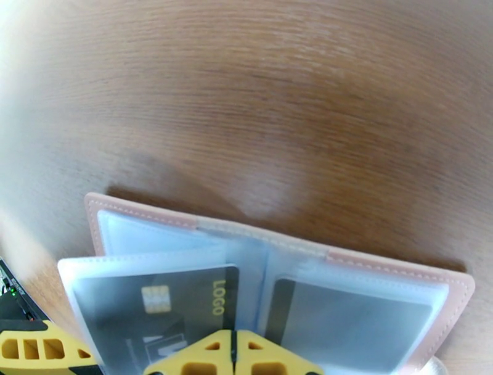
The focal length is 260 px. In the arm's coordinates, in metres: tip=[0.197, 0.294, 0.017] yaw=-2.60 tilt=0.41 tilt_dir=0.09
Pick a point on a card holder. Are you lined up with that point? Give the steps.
Card holder: at (362, 313)
Where the gripper would land: (253, 323)
Offset right in the picture ≈ 0.040 m
Offset up in the picture ≈ 0.017 m
Picture right, in the arm's axes = (cos(yaw), sin(yaw)) = (cos(-2.60), sin(-2.60)) = (-0.857, -0.516)
Picture up, in the arm's axes = (-sin(yaw), cos(yaw)) = (0.516, -0.857)
Move = offset right × picture right + offset up × picture up = 0.040 × (-0.857, -0.516) + 0.017 × (0.516, -0.857) = (-0.026, -0.035) m
Goal = tip + move = (0.197, 0.294) + (-0.026, -0.035) = (0.171, 0.259) m
Distance to move = √((-0.026)² + (-0.035)²) = 0.044 m
Lined up (within 0.02 m)? 0.044 ≥ 0.02, so no
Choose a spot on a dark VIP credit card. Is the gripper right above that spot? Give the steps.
Dark VIP credit card: at (141, 318)
Where the gripper would land: (253, 323)
Offset right in the picture ≈ -0.026 m
Offset up in the picture ≈ 0.018 m
Picture right, in the arm's axes = (cos(yaw), sin(yaw)) = (cos(-2.60), sin(-2.60)) = (-0.857, -0.516)
Picture up, in the arm's axes = (-sin(yaw), cos(yaw)) = (0.516, -0.857)
Move = offset right × picture right + offset up × picture up = -0.026 × (-0.857, -0.516) + 0.018 × (0.516, -0.857) = (0.032, -0.002) m
Goal = tip + move = (0.197, 0.294) + (0.032, -0.002) = (0.229, 0.292) m
Distance to move = √(0.032² + (-0.002)²) = 0.032 m
Lined up (within 0.02 m)? 0.032 ≥ 0.02, so no
